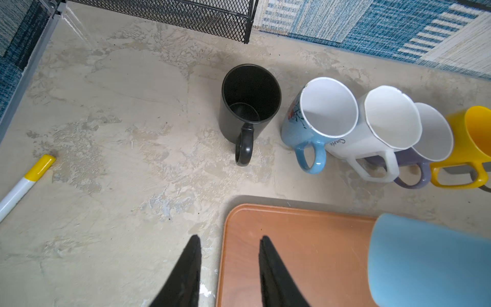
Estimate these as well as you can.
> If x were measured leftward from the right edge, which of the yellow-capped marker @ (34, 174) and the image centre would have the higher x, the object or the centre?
the object
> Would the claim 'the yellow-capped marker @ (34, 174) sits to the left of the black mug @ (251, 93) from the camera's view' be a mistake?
no
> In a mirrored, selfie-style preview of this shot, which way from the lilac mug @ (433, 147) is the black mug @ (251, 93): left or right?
right
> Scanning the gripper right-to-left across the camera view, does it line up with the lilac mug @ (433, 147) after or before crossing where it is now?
before
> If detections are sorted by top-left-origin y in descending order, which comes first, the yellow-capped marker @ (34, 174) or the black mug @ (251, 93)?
the yellow-capped marker
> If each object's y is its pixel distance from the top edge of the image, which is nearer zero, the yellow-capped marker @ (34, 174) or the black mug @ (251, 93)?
the black mug
